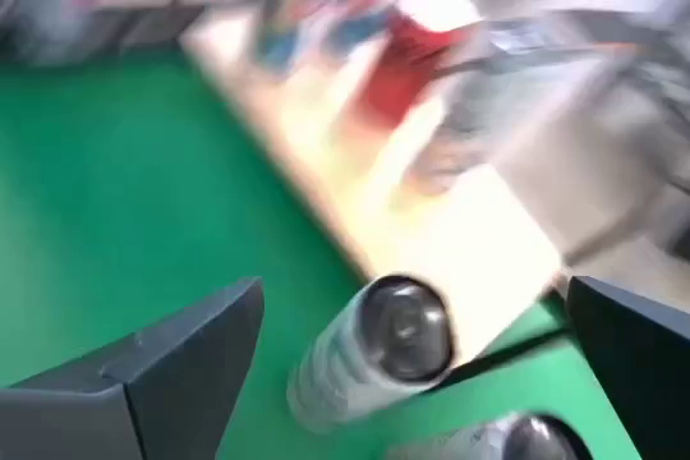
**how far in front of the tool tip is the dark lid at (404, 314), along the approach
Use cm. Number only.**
7.7

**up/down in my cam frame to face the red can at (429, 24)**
up

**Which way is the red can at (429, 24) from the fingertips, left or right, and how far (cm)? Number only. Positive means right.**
+2.1

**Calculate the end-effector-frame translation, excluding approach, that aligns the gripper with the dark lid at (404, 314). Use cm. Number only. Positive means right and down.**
[-0.3, +5.2]

